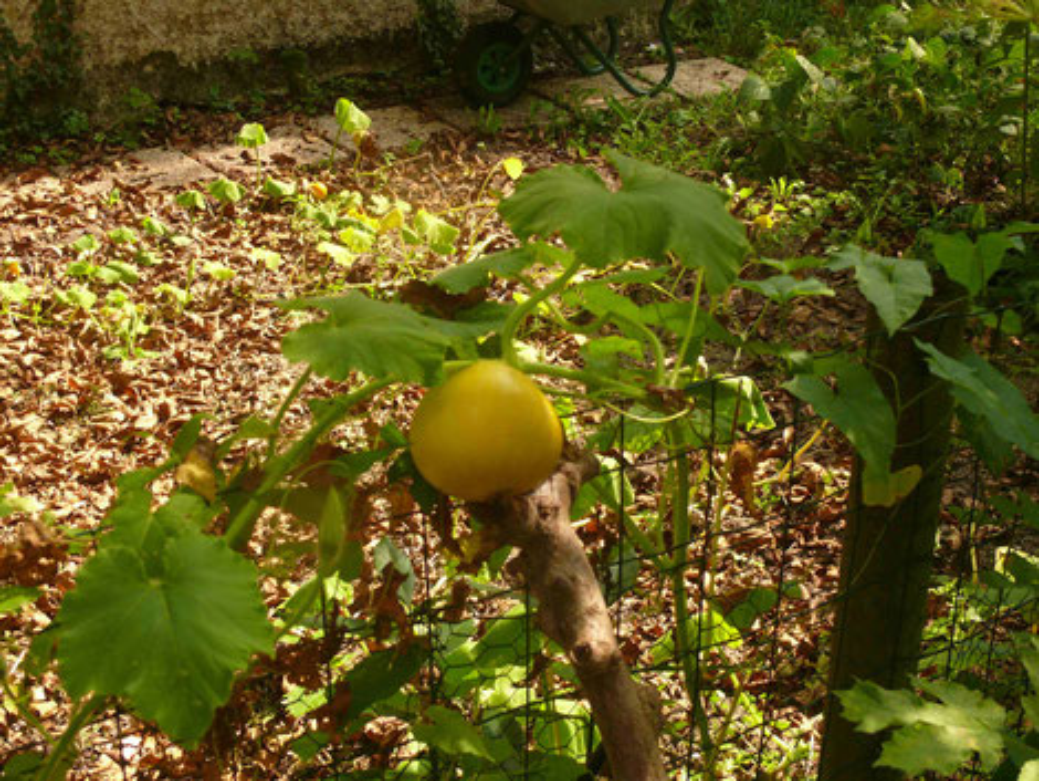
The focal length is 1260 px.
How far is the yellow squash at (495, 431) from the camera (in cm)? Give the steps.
Endpoints: (408, 437), (564, 436)
Actual span ≈ 15.2 cm
Apparent span = √((564 - 408)² + (437 - 436)²) = 156 px
Depth = focal length · actual span / apparent span = 1260 · 15.2 / 156 = 122.8 cm
